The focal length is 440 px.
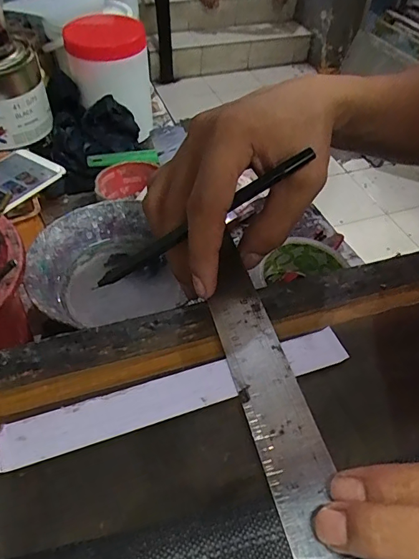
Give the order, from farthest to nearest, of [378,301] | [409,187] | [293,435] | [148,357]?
1. [409,187]
2. [378,301]
3. [148,357]
4. [293,435]

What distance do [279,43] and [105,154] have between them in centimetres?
226.3

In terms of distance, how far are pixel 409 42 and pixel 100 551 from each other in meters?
2.058

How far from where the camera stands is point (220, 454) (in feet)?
0.604

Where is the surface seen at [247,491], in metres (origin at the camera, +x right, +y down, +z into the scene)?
(0.015, 0.084, 0.173)

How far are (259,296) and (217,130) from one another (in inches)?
3.57

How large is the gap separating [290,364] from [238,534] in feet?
0.259

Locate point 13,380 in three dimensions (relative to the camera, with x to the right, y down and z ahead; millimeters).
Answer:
(-90, 47, 202)

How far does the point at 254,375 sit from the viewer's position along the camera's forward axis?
207 mm

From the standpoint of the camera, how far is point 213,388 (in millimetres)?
202

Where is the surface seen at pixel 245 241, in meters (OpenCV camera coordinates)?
(0.022, -0.022, 0.258)

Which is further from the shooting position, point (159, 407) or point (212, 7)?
point (212, 7)

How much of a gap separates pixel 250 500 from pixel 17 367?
121mm

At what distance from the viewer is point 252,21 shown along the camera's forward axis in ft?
7.453

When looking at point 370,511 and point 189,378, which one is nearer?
point 370,511

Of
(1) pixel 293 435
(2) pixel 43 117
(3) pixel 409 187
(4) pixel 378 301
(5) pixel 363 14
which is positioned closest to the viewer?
(1) pixel 293 435

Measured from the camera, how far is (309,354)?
0.714 ft

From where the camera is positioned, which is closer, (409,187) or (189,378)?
(189,378)

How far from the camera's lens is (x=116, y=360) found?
21.3cm

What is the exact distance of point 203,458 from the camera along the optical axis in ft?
0.602

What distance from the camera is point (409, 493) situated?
152mm

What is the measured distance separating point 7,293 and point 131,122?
1.179 feet

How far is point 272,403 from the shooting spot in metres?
0.197
